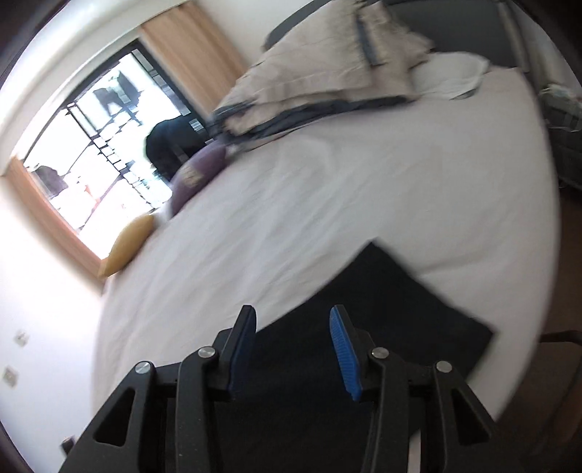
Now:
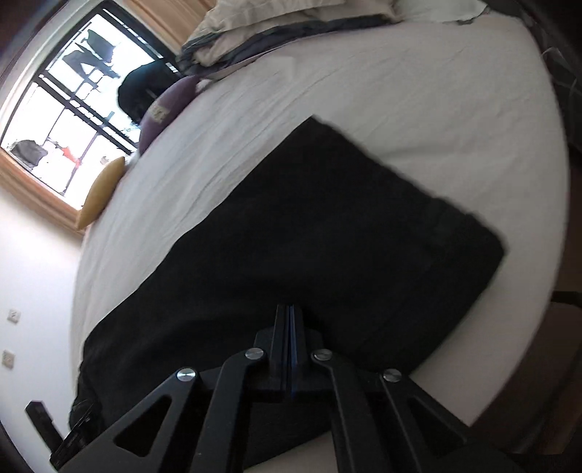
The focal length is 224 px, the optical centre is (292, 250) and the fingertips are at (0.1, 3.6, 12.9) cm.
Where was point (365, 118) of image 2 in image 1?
[406, 233]
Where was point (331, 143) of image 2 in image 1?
[385, 265]
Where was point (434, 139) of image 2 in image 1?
[455, 252]
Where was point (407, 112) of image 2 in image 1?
[436, 224]
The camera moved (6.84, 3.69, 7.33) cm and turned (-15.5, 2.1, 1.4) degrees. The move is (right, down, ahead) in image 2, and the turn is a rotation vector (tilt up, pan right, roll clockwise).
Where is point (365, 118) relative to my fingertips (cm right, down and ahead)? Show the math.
Same point in image 1: (406, 233)
Lens distortion: too large to triangulate
Depth ≈ 20.4 cm
Right of the camera ≈ 7.9 cm
Down from the camera ≈ -14.4 cm
Offset = (right, down, depth) − fingertips = (7.9, -14.4, 20.4) − (0.1, 3.6, 12.9) = (7.8, -18.0, 7.5) cm
Would closing now pinch that exact spot? no
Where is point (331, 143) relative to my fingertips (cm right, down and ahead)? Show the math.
Same point in image 1: (385, 265)
Lens distortion: too large to triangulate
Depth ≈ 16.3 cm
Right of the camera ≈ 3.1 cm
Down from the camera ≈ -8.6 cm
Offset = (right, down, depth) − fingertips = (3.1, -8.6, 16.3) − (0.1, 3.6, 12.9) = (3.0, -12.2, 3.4) cm
Would closing now pinch that exact spot? no
